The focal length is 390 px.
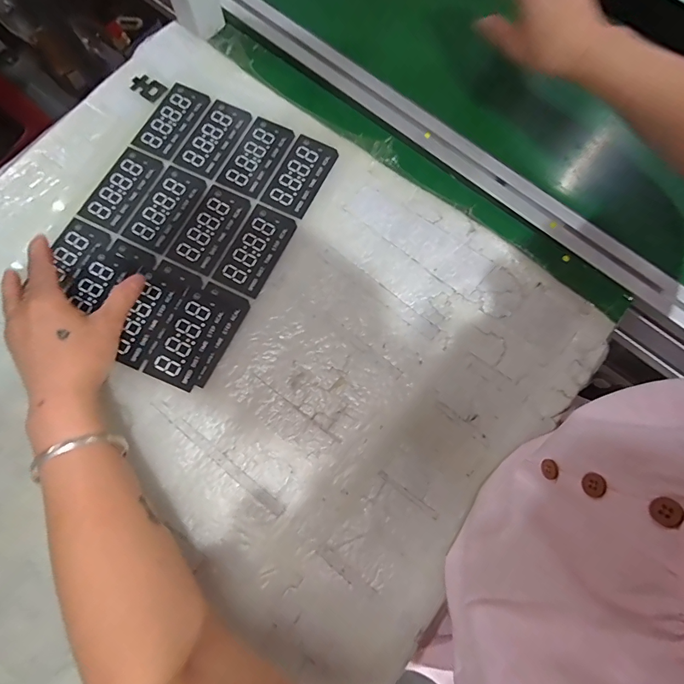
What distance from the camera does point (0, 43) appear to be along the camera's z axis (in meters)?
1.360

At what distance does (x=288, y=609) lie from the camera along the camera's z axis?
308 mm

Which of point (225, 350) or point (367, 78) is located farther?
point (367, 78)

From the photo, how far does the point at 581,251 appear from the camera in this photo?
15.82 inches

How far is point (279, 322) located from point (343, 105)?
0.884ft

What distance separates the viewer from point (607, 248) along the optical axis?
40.7cm

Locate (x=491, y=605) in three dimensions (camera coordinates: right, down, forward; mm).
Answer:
(74, 130, 192)

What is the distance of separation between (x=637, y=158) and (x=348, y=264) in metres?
0.336

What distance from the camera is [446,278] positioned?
0.383 m

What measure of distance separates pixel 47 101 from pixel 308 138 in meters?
1.542

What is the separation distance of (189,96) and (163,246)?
18.5 centimetres

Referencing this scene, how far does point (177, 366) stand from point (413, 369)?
21.7 cm

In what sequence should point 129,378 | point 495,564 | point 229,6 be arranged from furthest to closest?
point 229,6, point 129,378, point 495,564

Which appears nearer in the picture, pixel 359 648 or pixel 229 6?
pixel 359 648

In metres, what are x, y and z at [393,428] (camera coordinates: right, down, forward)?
(0.046, 0.077, 0.345)

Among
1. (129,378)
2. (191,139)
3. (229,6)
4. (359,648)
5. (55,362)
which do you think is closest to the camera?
(55,362)

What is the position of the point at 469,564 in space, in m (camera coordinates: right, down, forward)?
(0.076, 0.133, 0.232)

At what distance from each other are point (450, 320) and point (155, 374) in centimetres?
27.7

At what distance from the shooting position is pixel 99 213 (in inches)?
15.55

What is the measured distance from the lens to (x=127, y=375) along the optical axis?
0.351 meters

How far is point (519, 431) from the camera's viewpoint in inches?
13.49

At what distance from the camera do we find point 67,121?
0.426 m

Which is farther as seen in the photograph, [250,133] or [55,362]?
[250,133]
